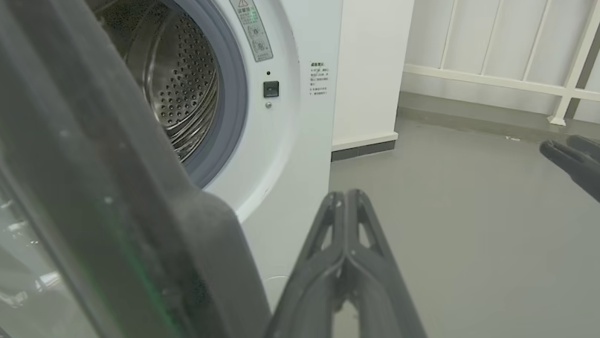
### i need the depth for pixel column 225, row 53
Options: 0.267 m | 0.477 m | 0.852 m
0.477 m

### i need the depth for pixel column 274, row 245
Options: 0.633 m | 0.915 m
0.633 m

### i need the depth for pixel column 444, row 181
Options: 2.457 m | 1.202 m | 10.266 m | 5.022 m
1.202 m

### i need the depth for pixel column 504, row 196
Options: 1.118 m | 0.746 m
1.118 m

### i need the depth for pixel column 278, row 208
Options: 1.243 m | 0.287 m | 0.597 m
0.597 m

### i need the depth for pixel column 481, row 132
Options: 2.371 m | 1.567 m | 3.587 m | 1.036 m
1.567 m

